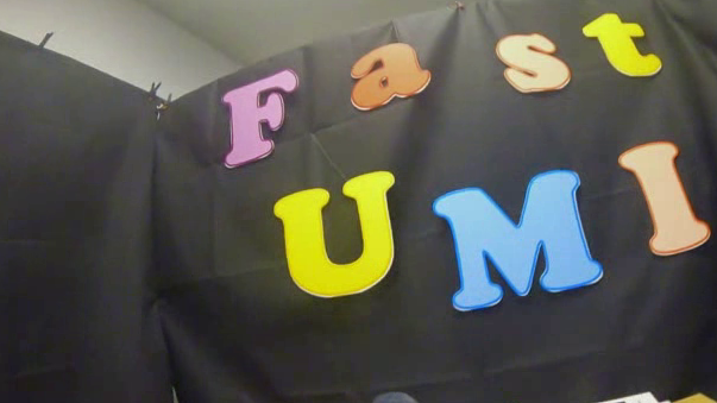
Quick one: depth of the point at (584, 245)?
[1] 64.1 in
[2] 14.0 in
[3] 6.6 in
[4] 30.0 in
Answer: [4]
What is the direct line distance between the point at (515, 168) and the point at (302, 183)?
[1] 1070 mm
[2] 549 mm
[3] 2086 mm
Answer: [2]
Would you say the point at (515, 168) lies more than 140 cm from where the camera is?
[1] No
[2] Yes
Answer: [1]
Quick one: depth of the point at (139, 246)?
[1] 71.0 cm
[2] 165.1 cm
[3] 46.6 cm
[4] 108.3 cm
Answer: [4]
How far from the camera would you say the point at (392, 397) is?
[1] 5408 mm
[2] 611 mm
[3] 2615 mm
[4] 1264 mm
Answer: [2]
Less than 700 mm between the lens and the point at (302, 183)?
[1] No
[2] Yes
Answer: [1]
